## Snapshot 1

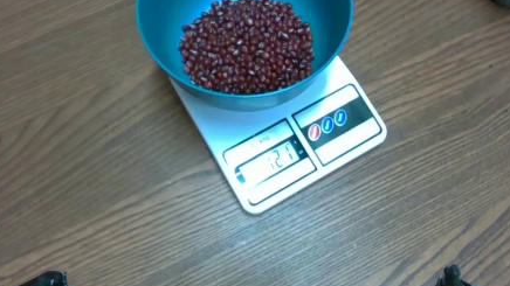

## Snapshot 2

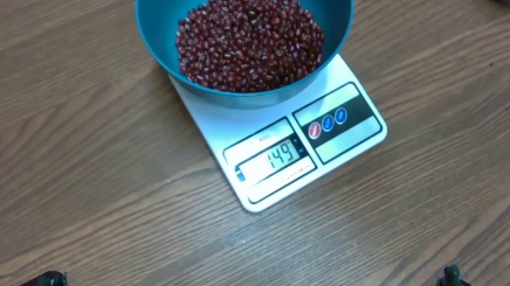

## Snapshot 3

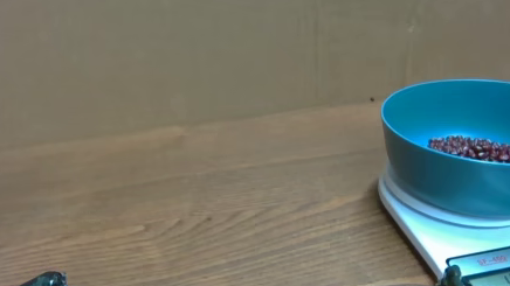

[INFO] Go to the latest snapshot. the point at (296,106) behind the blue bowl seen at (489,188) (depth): 36.3 centimeters
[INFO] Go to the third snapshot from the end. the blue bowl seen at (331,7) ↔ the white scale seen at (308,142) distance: 11.8 centimeters
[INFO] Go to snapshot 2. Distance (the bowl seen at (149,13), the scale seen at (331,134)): 18.6 centimeters
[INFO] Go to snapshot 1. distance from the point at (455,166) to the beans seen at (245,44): 22.8 centimeters
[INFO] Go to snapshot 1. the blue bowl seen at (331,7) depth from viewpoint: 33.1 centimeters
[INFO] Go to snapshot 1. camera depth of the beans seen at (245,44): 33.9 centimeters
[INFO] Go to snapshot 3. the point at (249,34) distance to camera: 57.1 centimeters
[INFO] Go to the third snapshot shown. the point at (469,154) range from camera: 35.0 centimeters
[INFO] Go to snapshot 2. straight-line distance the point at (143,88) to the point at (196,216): 14.1 centimeters
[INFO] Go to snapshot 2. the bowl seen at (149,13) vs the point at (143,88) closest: the bowl seen at (149,13)
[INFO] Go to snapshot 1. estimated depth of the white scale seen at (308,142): 34.8 centimeters
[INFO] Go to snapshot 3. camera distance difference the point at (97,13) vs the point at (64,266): 18.6 centimeters
